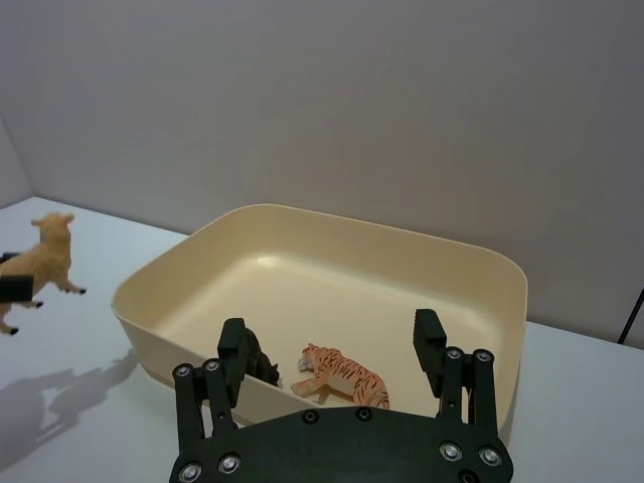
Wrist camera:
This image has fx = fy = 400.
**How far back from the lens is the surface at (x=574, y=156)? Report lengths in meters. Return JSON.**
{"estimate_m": 0.359}

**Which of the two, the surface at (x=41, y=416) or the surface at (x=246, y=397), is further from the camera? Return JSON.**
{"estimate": "surface at (x=41, y=416)"}

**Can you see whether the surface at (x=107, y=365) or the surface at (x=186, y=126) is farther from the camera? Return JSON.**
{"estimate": "surface at (x=186, y=126)"}

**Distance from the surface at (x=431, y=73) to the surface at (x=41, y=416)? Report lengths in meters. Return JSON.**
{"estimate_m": 0.483}

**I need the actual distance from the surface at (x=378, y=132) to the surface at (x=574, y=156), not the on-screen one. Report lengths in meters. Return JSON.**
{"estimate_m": 0.187}

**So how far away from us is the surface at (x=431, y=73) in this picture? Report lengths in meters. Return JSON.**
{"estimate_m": 0.376}

